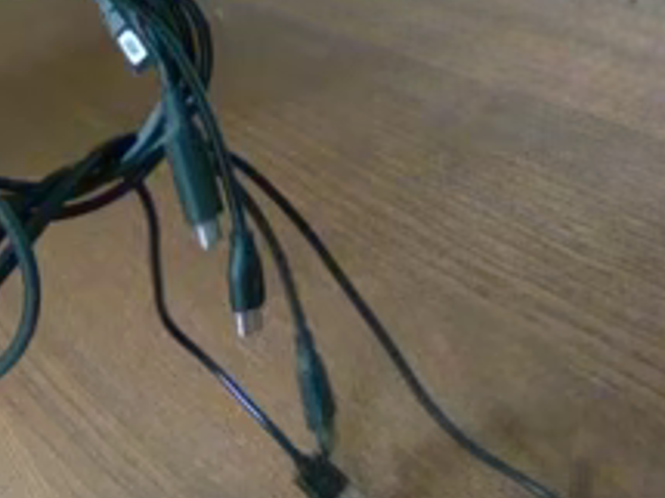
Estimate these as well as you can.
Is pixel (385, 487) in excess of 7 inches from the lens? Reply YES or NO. YES
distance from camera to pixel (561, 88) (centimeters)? It's roughly 48.3 centimeters from the lens.
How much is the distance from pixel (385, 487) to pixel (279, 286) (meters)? 0.125 meters
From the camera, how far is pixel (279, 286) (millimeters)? About 466 millimeters from the camera.
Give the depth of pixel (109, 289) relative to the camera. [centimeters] Around 51.2 centimeters.
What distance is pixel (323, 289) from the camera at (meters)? Depth: 0.452 meters.
